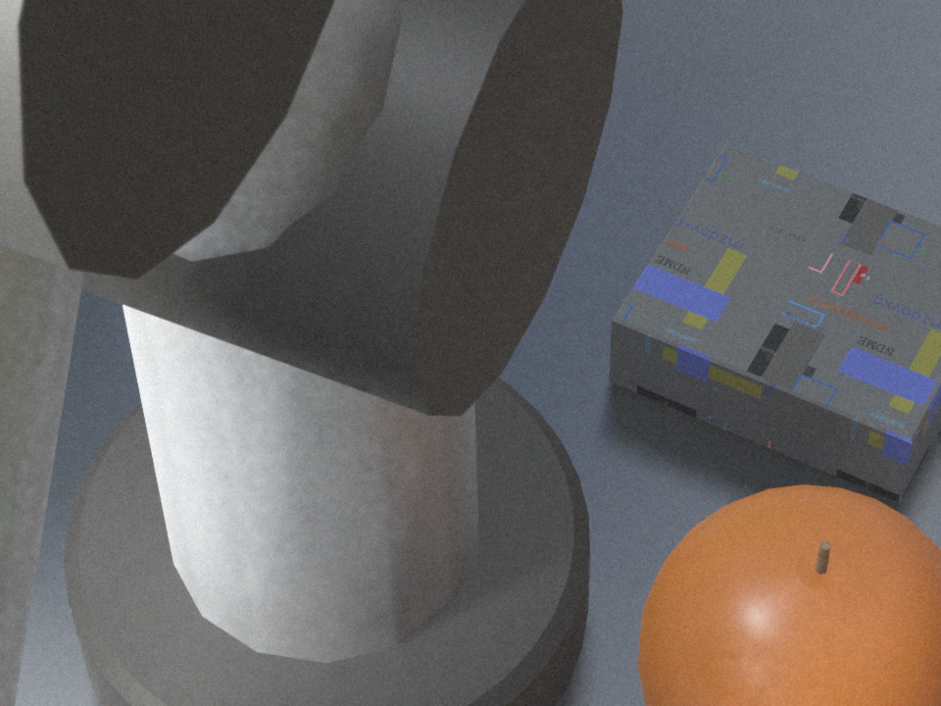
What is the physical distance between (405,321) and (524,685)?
0.170 m

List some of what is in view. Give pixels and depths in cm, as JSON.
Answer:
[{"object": "box", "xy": [793, 322], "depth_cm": 69.2}]

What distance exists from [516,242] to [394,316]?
5.0cm

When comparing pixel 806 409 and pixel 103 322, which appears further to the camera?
pixel 103 322

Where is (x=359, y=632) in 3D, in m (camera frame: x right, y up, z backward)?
(-0.026, -0.065, -0.618)

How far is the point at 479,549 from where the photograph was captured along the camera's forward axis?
2.109 ft

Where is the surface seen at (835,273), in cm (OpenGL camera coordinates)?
(9.7, 2.1, -70.2)

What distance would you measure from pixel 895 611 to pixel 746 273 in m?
0.140

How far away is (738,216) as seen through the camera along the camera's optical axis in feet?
2.344

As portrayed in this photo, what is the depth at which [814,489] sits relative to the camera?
24.31 inches

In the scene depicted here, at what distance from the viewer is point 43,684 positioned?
66.2 cm

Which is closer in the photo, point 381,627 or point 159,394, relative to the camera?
point 159,394

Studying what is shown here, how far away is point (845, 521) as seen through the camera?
1.977ft

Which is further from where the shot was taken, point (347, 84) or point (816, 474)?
point (816, 474)

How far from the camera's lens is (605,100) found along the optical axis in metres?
0.548

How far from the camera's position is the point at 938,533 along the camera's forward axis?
0.685m

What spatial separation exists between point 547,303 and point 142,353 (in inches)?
7.65

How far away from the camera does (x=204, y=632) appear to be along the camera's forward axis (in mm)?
630
